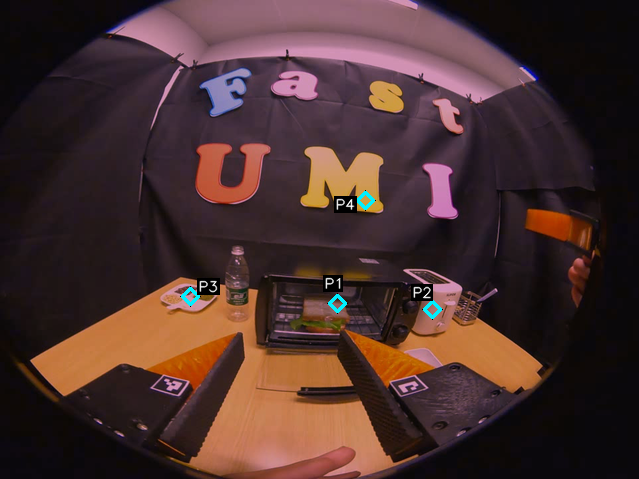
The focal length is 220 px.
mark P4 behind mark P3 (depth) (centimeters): 32.8
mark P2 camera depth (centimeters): 43.7
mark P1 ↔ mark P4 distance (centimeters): 49.9
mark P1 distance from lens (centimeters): 49.6
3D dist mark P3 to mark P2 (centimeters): 64.1
